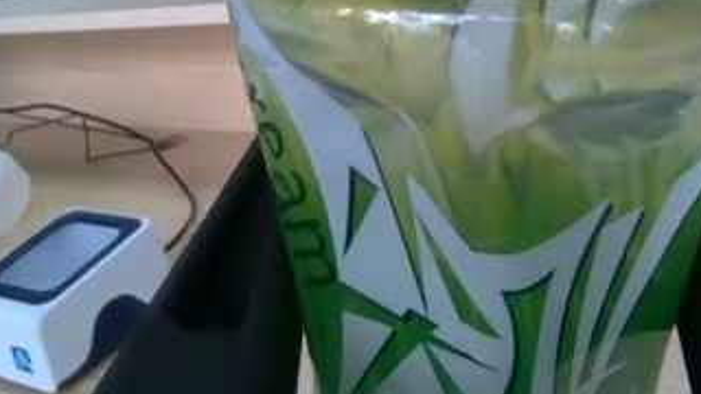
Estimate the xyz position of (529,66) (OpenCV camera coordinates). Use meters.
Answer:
(0.018, -0.013, 0.068)

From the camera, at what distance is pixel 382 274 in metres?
0.083

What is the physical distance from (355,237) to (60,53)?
98.5cm

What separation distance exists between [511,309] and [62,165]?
2.860ft

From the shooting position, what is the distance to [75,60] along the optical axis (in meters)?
0.964

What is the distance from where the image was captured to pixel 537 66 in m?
0.068

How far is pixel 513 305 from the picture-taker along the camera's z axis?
0.081 meters

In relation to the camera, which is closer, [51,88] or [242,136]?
[242,136]

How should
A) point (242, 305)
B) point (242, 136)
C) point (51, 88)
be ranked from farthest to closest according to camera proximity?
point (51, 88)
point (242, 136)
point (242, 305)

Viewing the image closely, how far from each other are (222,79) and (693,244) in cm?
80.0

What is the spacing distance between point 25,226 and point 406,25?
2.419ft

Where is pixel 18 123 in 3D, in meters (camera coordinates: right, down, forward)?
(-0.454, -0.103, 1.034)

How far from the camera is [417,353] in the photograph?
3.43 inches

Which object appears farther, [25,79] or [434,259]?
[25,79]

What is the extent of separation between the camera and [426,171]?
75 mm

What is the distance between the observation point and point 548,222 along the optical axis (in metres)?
0.076

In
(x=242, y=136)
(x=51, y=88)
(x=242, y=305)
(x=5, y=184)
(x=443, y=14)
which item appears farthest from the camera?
(x=51, y=88)

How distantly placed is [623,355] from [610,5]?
46 mm

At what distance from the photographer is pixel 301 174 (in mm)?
83

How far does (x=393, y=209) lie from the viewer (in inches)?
3.10

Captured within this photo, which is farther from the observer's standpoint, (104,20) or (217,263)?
(104,20)

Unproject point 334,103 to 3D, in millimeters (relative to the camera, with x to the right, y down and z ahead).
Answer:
(-2, -10, 76)
